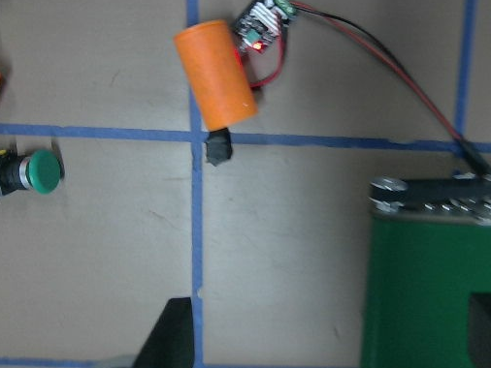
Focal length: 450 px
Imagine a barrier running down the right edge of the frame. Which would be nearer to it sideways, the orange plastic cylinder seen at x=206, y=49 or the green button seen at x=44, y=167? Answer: the orange plastic cylinder
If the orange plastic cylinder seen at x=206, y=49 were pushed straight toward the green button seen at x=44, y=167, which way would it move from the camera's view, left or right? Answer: left
